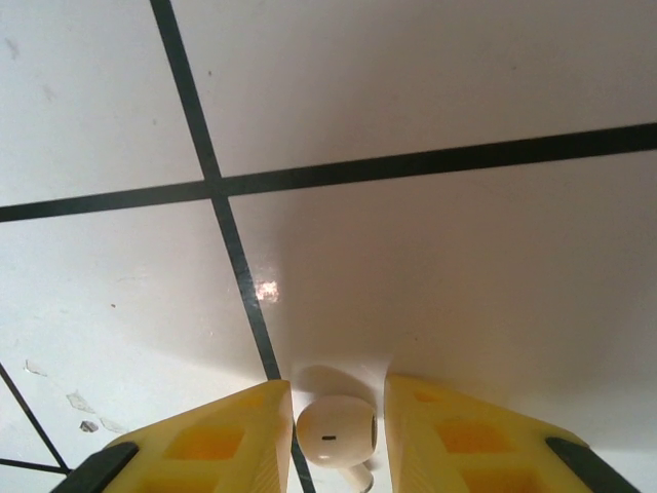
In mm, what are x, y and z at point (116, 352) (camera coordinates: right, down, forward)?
(-59, 28, 112)

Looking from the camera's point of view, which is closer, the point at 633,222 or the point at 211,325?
the point at 633,222

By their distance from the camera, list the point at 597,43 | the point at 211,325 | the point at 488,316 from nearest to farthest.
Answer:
the point at 597,43 → the point at 488,316 → the point at 211,325

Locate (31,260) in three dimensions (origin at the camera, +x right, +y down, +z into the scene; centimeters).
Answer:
(-7.7, 0.2, 10.4)

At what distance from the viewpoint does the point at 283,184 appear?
7.6cm

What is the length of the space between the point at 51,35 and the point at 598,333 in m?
0.115

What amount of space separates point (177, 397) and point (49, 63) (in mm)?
86

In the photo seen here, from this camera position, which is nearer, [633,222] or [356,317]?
[633,222]

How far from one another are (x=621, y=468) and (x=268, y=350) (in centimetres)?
8.0

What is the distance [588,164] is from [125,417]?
0.137m

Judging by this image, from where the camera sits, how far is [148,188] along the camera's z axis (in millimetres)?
85

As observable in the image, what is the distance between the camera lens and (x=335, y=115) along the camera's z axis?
0.068m

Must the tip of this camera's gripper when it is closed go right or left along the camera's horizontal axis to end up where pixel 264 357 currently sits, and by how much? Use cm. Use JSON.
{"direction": "left", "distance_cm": 1.7}

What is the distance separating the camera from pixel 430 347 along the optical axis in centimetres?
8.4

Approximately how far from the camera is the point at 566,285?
0.071m

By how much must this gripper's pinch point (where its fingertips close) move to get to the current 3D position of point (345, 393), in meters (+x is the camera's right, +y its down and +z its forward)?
(0.002, -0.001, 0.003)

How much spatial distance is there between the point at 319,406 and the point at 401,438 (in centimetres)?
2.4

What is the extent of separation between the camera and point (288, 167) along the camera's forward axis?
7.5 centimetres

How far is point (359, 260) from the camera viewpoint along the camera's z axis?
3.12 inches

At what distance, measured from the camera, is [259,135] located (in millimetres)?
73

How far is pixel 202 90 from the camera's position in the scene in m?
0.072

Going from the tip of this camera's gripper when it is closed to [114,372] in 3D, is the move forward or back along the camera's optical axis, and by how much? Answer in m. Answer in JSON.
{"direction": "forward", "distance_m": 0.023}

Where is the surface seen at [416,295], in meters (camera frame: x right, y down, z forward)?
(0.017, 0.009, 0.079)

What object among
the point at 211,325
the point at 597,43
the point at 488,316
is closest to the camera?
the point at 597,43

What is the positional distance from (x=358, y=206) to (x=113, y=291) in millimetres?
68

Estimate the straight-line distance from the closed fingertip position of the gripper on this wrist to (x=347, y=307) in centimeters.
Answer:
2.4

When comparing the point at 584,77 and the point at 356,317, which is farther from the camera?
the point at 356,317
